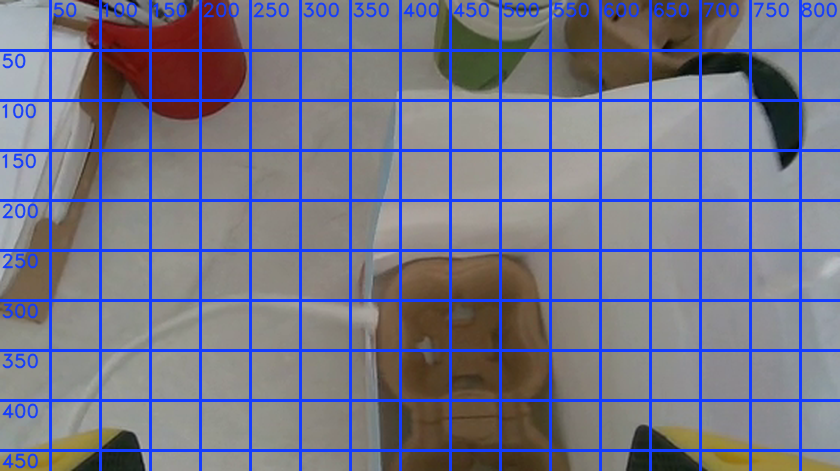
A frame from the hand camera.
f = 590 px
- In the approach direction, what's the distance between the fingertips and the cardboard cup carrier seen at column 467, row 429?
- 0.193 metres
